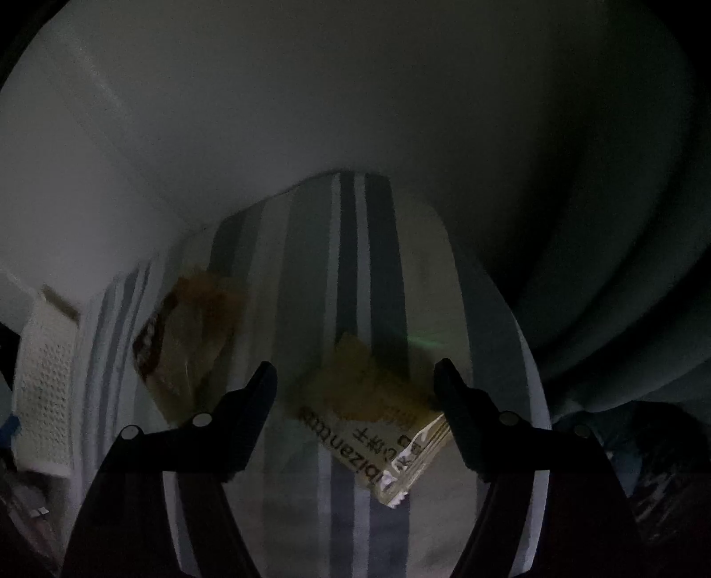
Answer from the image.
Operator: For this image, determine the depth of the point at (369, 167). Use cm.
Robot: 20.7 cm
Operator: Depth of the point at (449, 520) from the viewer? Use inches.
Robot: 3.2 in
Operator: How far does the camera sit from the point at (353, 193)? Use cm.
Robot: 18.1 cm
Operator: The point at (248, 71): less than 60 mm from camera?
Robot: no
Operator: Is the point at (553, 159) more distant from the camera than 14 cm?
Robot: yes
